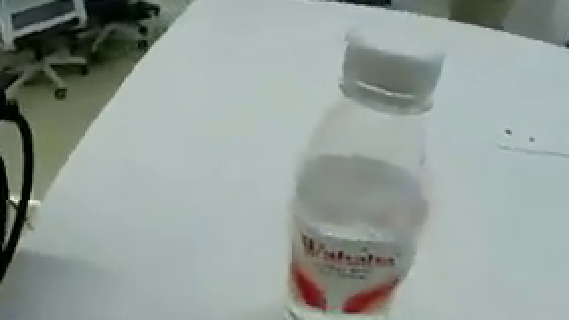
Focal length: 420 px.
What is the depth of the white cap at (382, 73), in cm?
13.1
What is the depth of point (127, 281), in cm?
24.2
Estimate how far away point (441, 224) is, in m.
0.331
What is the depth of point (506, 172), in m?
0.409
